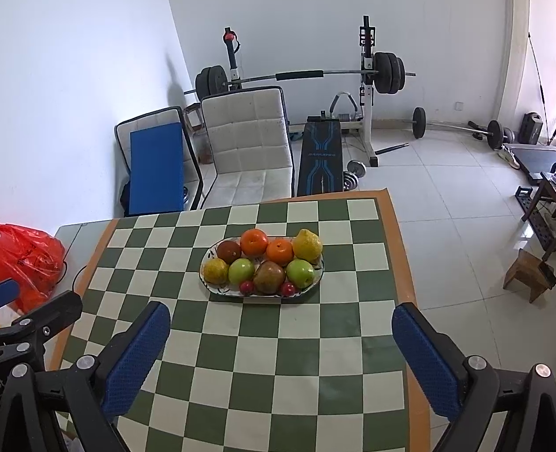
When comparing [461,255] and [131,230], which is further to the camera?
[461,255]

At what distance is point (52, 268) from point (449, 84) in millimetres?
3014

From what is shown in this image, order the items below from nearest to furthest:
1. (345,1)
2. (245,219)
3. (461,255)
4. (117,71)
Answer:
(245,219), (117,71), (461,255), (345,1)

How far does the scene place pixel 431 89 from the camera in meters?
1.998

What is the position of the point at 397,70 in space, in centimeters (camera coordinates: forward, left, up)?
(150.3, -81.1, 105.3)

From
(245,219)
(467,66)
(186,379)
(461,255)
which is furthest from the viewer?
(467,66)

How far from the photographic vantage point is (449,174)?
1.808 meters

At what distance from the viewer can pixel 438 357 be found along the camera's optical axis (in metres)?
0.072

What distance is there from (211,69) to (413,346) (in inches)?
81.09

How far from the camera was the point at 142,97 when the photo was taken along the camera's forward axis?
4.749 feet

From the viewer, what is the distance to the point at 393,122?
2.295 metres

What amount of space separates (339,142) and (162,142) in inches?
48.46

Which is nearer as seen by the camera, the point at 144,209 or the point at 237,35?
the point at 144,209

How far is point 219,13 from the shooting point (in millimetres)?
1664

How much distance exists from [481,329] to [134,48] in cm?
253.8

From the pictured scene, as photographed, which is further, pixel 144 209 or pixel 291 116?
pixel 291 116

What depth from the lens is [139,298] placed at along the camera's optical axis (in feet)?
1.951

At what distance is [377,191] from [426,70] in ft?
6.584

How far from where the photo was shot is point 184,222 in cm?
74.9

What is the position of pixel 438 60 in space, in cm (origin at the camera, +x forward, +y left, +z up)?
(177.2, -141.7, 146.3)

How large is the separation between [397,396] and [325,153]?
1662 millimetres

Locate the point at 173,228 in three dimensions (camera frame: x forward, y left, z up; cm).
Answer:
(74.4, 30.0, -0.6)

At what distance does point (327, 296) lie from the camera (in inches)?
21.36
